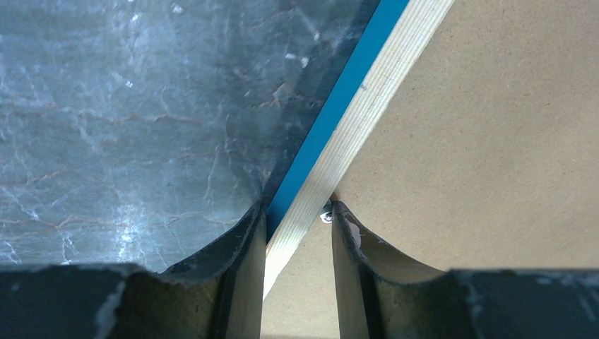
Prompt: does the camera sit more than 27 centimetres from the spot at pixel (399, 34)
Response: no

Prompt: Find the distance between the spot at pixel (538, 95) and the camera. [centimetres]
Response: 14.6 centimetres

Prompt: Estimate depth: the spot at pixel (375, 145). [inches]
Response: 5.8 inches

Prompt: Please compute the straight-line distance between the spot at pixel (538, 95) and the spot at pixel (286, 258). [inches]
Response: 5.9 inches

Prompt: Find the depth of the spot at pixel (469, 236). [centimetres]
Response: 19.7 centimetres

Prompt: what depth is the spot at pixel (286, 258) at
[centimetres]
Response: 16.2 centimetres

